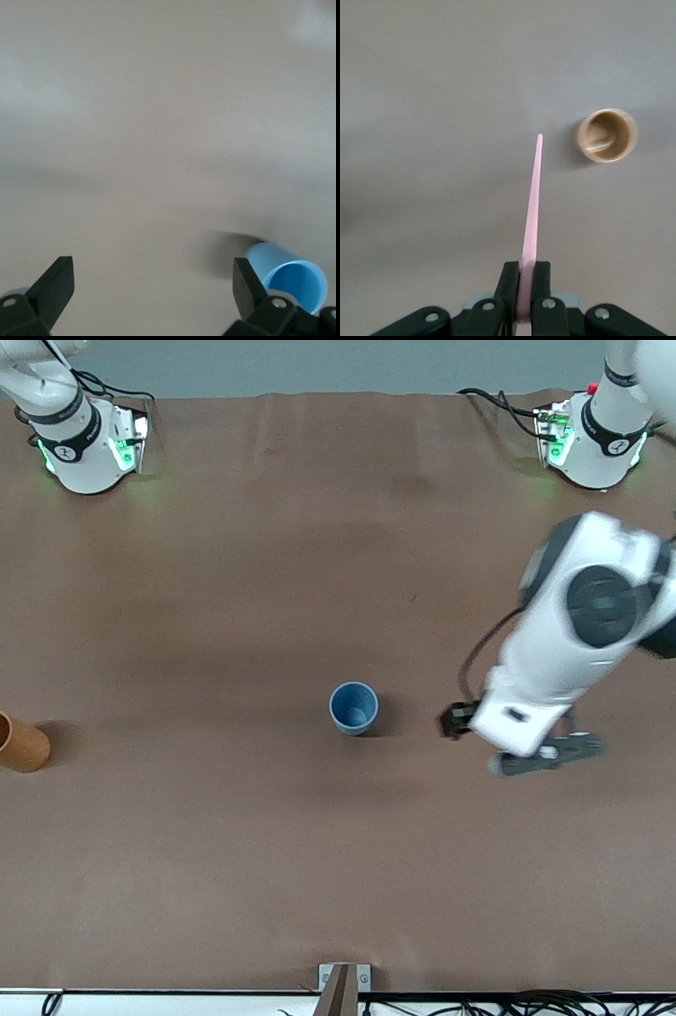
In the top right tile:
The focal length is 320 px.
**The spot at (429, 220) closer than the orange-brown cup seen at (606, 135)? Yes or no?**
No.

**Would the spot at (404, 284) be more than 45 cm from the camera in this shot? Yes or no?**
Yes.

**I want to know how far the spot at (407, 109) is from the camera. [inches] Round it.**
It's about 25 in away.

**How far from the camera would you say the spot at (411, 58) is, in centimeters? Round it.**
It's 62 cm away.

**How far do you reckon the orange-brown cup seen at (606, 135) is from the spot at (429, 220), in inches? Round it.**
About 15 in apart.

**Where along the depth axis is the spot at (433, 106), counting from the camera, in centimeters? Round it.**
It's about 62 cm away.

